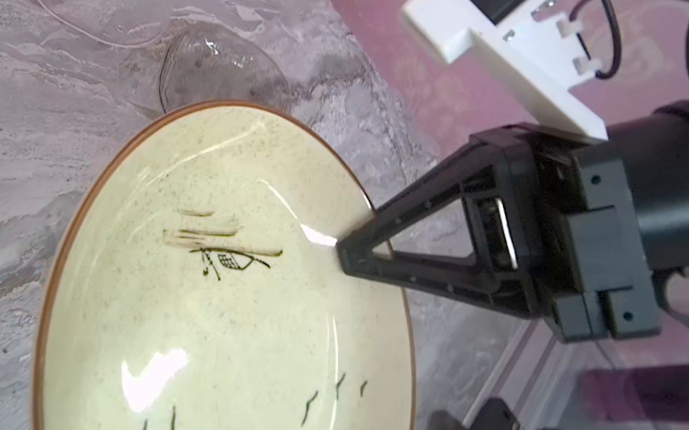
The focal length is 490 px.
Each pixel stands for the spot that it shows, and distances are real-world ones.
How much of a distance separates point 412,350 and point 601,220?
97 mm

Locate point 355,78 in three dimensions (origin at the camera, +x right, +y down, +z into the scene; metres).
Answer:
(0.009, -0.161, 0.630)

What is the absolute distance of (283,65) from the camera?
558 mm

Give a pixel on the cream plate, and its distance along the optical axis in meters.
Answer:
(222, 358), 0.198 meters

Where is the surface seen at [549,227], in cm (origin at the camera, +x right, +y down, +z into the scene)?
(7.2, 0.3, 21.4)

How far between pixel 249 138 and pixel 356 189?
0.200 feet

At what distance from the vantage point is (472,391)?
23.16 inches

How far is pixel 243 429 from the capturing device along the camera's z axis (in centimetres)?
20.3

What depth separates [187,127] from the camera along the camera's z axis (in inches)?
6.63

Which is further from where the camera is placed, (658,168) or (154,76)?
(154,76)

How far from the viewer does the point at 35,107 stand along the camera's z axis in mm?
361

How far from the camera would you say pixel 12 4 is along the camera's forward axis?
0.37 metres

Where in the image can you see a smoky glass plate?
(215, 70)

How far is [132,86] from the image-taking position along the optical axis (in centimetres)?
42.6

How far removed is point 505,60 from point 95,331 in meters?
0.18

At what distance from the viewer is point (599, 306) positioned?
206 mm

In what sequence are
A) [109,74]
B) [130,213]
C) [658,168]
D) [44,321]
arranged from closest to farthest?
[44,321] < [130,213] < [658,168] < [109,74]

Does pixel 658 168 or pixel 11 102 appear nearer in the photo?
pixel 658 168

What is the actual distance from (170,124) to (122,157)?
0.02 m
